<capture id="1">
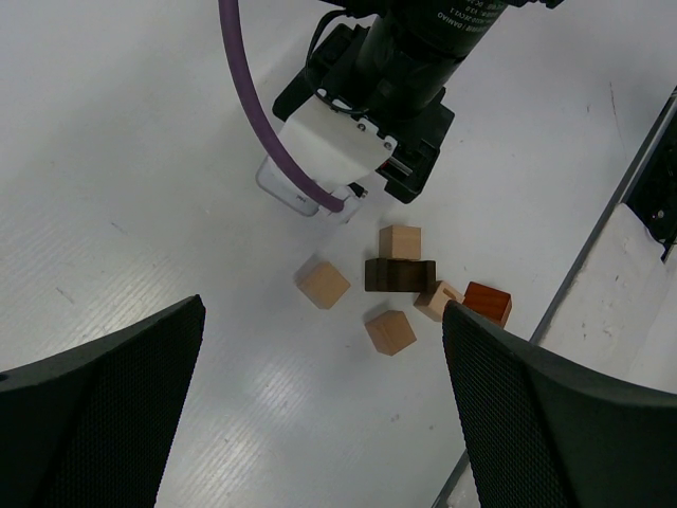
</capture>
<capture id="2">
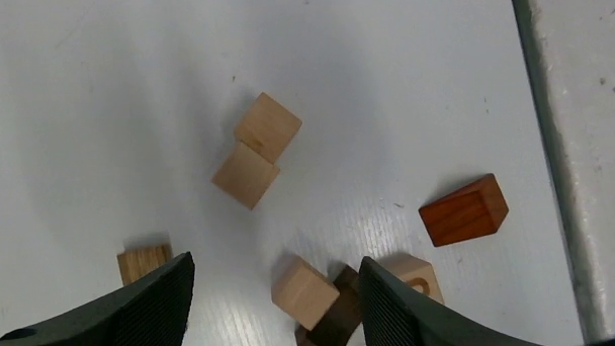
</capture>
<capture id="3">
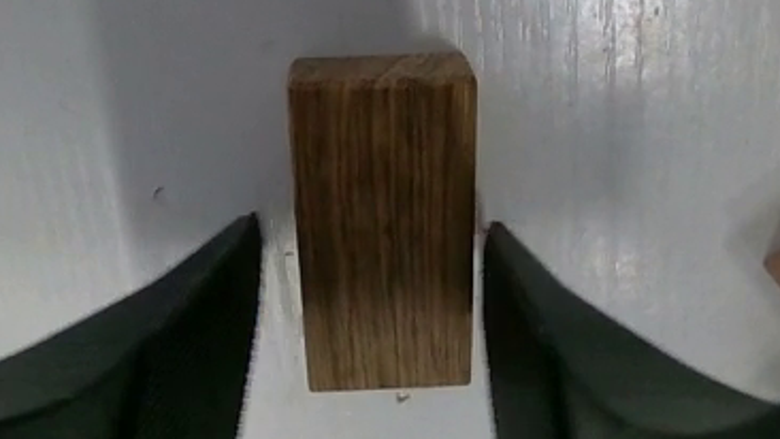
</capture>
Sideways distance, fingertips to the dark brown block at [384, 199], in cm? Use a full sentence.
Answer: The left-right offset of the dark brown block at [384, 199] with respect to the end effector is 0.3 centimetres to the right.
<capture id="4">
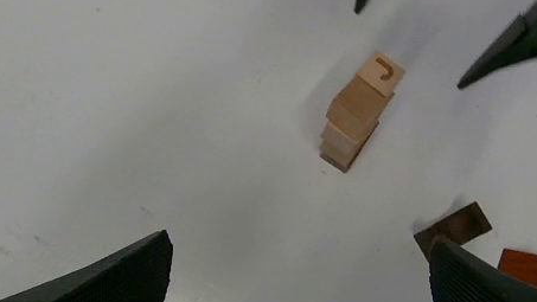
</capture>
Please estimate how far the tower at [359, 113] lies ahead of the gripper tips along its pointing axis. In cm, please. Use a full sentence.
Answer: Along the gripper's pointing direction, the tower at [359, 113] lies ahead of the fingertips by 18.4 centimetres.
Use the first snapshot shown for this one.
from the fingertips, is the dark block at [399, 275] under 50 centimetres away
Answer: Yes.
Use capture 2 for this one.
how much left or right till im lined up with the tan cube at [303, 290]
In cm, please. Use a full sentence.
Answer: Seen from the wrist camera, the tan cube at [303, 290] is offset from the fingertips by 1.4 centimetres to the right.
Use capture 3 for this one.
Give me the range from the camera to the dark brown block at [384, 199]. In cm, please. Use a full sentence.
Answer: The distance from the camera to the dark brown block at [384, 199] is 13.6 centimetres.
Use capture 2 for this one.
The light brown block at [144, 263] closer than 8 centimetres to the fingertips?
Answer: No.
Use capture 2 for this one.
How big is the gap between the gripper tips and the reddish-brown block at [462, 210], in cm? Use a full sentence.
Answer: The reddish-brown block at [462, 210] is located 15.6 centimetres from the end effector's fingertips.
